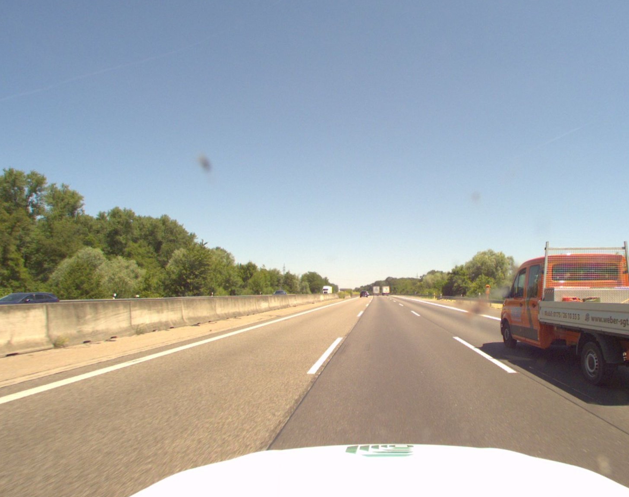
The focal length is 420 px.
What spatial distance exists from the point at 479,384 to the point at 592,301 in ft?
7.76

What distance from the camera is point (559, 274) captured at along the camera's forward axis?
24.3 feet

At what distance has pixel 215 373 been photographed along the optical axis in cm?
788

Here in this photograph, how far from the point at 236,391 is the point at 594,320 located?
5620 mm

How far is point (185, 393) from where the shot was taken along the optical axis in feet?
20.9

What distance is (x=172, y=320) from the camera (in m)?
17.7

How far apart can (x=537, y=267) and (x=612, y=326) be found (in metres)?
3.29

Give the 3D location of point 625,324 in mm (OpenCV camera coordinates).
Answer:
(4251, 1002, 5085)

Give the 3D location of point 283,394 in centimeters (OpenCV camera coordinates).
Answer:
(-41, 211, 611)

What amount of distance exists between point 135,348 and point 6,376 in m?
3.66

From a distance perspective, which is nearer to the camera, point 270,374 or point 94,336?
point 270,374

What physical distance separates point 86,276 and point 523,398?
199 feet

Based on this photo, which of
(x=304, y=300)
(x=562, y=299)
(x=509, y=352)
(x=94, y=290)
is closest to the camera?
(x=562, y=299)

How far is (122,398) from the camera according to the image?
626 centimetres

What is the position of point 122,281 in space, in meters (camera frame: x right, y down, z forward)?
(-28.01, 5.24, 67.71)

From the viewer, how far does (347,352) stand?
9.94 meters

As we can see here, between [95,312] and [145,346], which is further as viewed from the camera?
[95,312]

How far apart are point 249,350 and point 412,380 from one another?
17.2 ft

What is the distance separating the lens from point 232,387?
21.7 feet

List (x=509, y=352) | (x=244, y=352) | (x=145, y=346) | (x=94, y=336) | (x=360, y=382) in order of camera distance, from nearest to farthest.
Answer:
1. (x=360, y=382)
2. (x=509, y=352)
3. (x=244, y=352)
4. (x=145, y=346)
5. (x=94, y=336)

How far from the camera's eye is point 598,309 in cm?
580

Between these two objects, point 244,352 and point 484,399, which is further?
point 244,352

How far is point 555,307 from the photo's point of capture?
746 centimetres
